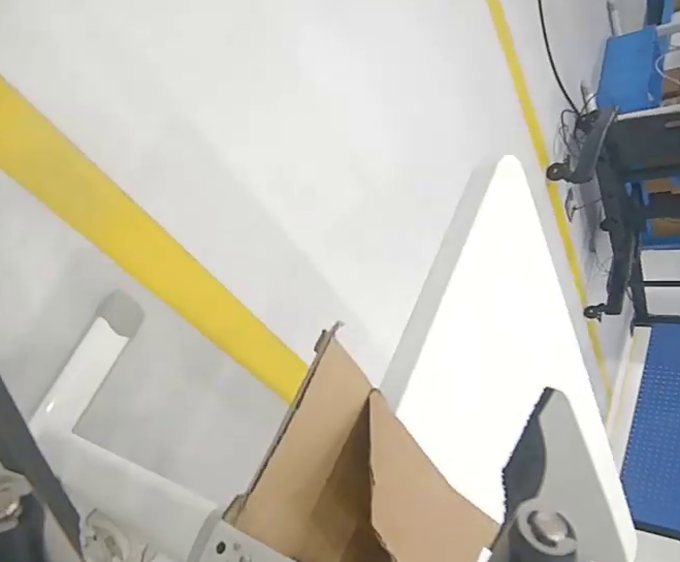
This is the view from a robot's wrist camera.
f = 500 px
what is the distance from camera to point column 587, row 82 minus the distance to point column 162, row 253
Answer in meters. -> by 1.93 metres
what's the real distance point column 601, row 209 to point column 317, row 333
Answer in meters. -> Close to 2.49 metres.
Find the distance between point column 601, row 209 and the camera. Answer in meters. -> Depth: 3.03 metres.
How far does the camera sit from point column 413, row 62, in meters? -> About 1.45 metres from the camera.
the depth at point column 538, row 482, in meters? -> It's 0.10 metres away.
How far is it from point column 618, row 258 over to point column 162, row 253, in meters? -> Close to 2.65 metres.
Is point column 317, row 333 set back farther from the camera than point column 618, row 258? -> No
